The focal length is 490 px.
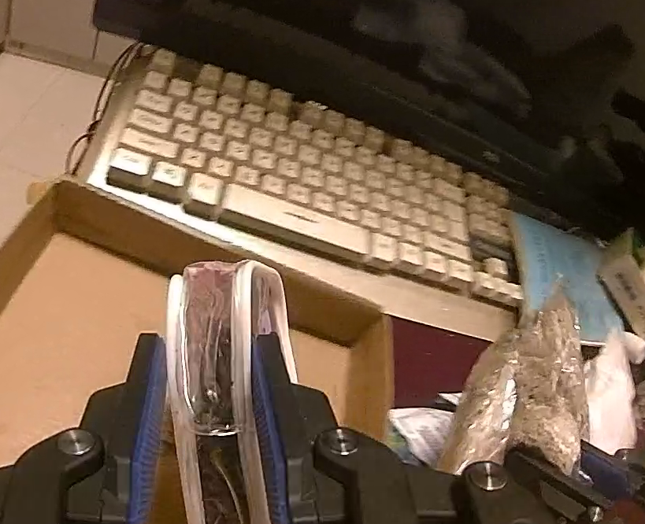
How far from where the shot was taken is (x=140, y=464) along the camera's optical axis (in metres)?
0.07

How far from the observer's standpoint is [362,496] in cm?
6.8

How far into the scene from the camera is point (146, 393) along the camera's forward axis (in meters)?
0.09

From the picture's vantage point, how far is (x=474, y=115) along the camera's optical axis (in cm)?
38.7

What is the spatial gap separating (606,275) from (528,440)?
1.160ft

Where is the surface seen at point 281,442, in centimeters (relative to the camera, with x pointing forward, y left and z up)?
(8.1, 0.6, -3.2)

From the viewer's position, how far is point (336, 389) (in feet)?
0.89

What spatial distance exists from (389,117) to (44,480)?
0.37m

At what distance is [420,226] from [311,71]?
0.477 feet

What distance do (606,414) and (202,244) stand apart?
33.4 centimetres

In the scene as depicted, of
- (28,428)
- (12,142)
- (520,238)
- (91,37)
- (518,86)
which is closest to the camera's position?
(28,428)

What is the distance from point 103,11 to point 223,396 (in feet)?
1.03

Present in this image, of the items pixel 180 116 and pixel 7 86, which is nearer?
pixel 180 116

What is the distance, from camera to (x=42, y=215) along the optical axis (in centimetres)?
22.5

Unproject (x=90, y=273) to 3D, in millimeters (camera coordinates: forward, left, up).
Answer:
(242, 125, -8)

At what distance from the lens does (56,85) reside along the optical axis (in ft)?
4.35

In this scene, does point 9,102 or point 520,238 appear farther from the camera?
point 9,102

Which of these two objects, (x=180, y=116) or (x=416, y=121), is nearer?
(x=180, y=116)

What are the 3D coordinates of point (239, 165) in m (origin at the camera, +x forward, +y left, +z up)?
(0.318, 0.055, 0.065)

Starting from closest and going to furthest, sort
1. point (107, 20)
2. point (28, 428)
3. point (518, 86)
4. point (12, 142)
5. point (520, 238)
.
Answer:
point (28, 428), point (107, 20), point (518, 86), point (520, 238), point (12, 142)

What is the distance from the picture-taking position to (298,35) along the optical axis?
32.7 cm

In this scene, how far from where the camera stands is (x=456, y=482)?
0.252 feet

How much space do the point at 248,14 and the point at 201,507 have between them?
0.31m
